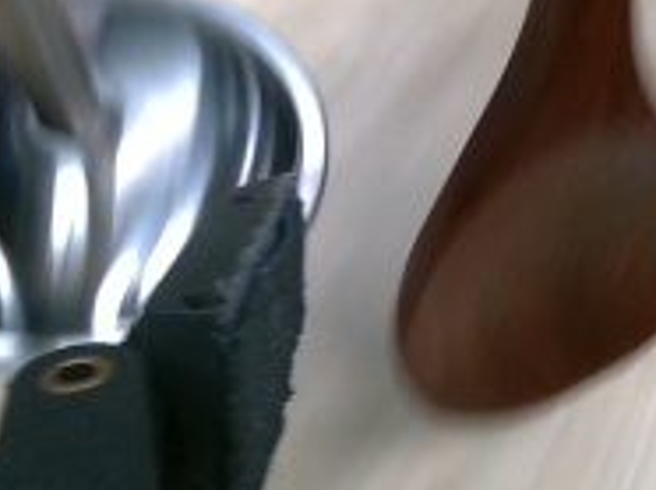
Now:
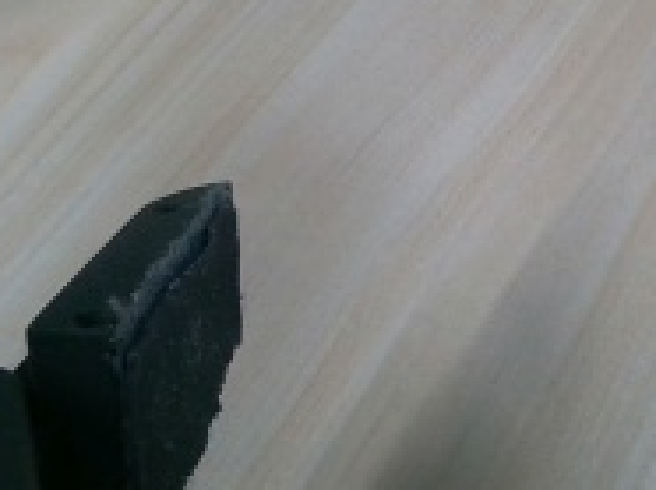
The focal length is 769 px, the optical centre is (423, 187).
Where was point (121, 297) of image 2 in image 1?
on the gripper
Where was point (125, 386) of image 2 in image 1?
on the gripper
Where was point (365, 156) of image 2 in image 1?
out of view
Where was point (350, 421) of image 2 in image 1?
out of view
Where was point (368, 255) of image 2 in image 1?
out of view
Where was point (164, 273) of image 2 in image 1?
on the gripper
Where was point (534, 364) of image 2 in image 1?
out of view
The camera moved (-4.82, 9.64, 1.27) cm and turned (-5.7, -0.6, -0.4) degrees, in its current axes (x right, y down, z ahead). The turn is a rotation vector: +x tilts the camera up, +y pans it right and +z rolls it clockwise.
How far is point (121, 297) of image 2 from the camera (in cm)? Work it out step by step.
Same point in image 1: it moves with the camera, so can't triangulate
Depth by eye ≈ 7.0 cm
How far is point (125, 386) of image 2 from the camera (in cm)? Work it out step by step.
Same point in image 1: it moves with the camera, so can't triangulate
Depth by eye ≈ 6.6 cm
